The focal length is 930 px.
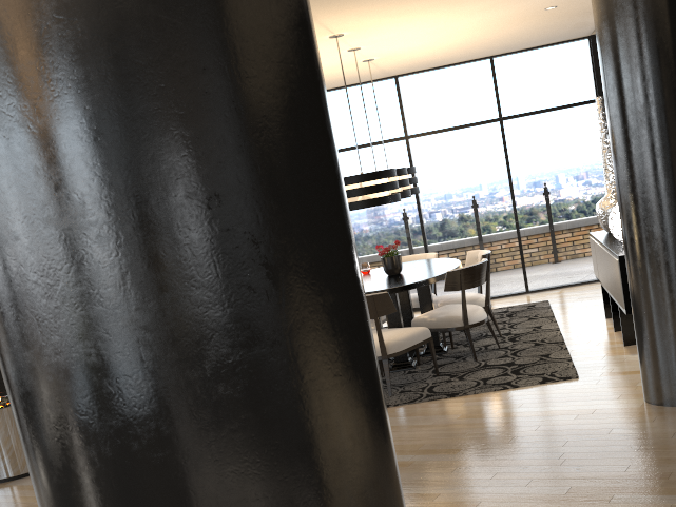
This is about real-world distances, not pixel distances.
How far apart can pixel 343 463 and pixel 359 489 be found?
83 millimetres

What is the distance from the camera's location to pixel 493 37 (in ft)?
30.2

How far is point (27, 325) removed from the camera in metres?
2.06

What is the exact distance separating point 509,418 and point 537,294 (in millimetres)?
5178

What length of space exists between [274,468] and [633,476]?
2.79m

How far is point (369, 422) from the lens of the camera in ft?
7.38

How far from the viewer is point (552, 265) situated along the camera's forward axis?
35.8ft

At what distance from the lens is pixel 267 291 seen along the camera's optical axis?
2086 mm

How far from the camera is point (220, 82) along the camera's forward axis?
205cm

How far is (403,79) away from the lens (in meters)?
11.0

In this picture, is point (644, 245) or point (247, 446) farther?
point (644, 245)

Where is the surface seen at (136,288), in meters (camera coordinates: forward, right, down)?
(2.01, -0.43, 0.08)

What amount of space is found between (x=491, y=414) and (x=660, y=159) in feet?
6.26

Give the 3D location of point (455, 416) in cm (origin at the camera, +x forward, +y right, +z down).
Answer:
(606, 77, 108)

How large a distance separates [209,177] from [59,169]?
0.30m

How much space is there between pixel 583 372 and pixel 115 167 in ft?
17.0

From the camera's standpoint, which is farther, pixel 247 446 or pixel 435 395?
pixel 435 395

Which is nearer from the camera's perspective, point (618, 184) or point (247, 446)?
point (247, 446)

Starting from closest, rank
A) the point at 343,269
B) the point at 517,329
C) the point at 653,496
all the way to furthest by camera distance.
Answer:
1. the point at 343,269
2. the point at 653,496
3. the point at 517,329

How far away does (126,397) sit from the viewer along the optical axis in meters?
2.03

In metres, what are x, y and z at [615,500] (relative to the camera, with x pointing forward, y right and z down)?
(4.07, 1.26, 1.11)

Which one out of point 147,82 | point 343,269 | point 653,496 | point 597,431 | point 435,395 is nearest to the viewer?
point 147,82

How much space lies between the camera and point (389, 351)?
7.01 meters
